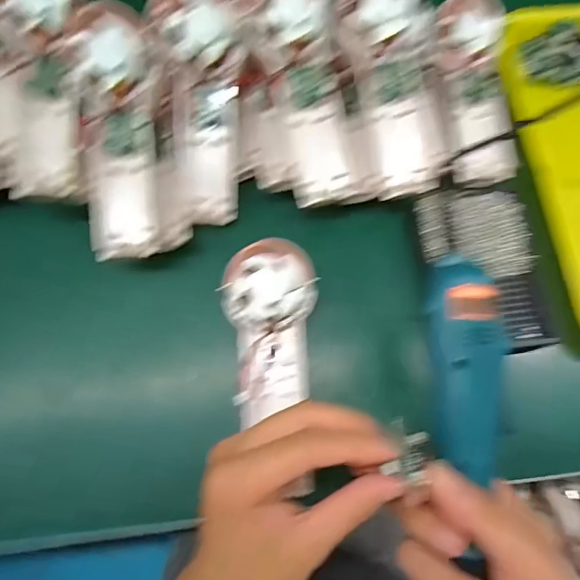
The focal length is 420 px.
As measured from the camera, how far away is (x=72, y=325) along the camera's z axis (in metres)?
0.572

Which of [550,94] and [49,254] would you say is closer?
[550,94]

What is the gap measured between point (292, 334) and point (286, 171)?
0.138m

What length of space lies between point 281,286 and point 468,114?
0.782 ft

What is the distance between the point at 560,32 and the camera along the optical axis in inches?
15.59

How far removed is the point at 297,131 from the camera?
0.347 metres

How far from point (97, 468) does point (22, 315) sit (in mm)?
317

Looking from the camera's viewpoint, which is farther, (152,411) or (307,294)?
(152,411)

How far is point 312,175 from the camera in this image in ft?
1.117

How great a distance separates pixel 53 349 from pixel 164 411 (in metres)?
0.261

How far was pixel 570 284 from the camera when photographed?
32.4 centimetres

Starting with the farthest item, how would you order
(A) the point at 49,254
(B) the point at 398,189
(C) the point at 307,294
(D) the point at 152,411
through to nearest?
1. (D) the point at 152,411
2. (A) the point at 49,254
3. (B) the point at 398,189
4. (C) the point at 307,294

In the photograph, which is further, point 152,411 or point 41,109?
point 152,411

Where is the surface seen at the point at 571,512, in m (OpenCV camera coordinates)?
(0.488, 0.385, 0.693)

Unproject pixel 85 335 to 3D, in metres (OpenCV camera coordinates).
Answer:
(-0.280, 0.063, 0.597)

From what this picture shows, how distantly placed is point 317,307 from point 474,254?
0.527 ft

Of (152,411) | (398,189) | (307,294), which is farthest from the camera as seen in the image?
(152,411)

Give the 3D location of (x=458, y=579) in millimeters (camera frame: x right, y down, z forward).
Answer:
(83, 142, 199)

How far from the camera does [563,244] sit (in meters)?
0.332

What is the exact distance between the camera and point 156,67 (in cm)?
33.4

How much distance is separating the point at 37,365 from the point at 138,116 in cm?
36.6

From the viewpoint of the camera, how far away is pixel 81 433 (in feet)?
2.098

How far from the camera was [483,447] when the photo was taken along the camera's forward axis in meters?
0.220
